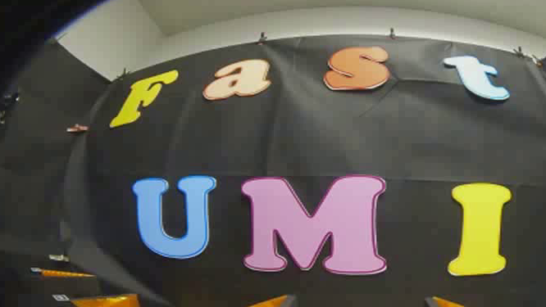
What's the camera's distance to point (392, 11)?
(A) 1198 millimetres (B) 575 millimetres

A

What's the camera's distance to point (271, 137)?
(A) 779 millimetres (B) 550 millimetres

A

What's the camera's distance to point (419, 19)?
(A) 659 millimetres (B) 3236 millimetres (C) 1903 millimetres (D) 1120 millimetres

D

